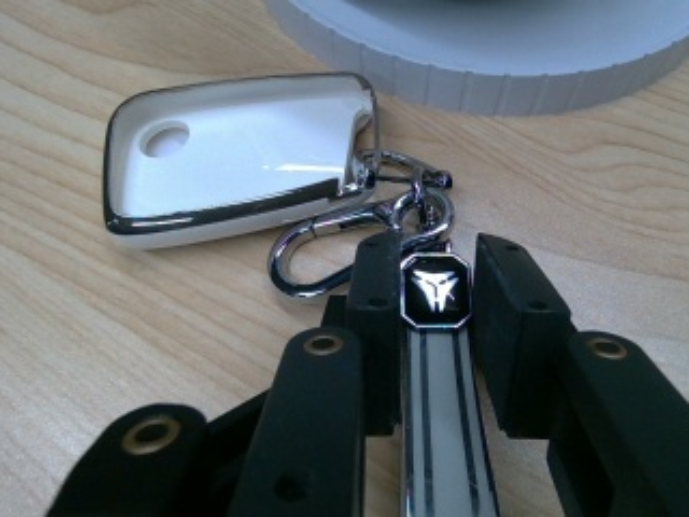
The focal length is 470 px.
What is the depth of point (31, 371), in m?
0.105
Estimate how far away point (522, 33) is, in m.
0.131
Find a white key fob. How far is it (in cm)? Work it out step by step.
Location: (235, 158)
Opposite edges: (105, 175), (353, 144)
Size in the image = √((353 - 105)² + (175 - 144)²) = 250 px
Actual size ≈ 5.9 cm
Depth = focal length · actual size / size in the image = 470 · 5.9 / 250 = 11.1 cm
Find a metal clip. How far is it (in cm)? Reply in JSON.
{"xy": [313, 257], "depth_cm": 11.7}
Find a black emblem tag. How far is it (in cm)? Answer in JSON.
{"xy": [436, 294], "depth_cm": 9.6}
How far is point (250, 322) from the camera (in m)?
0.110
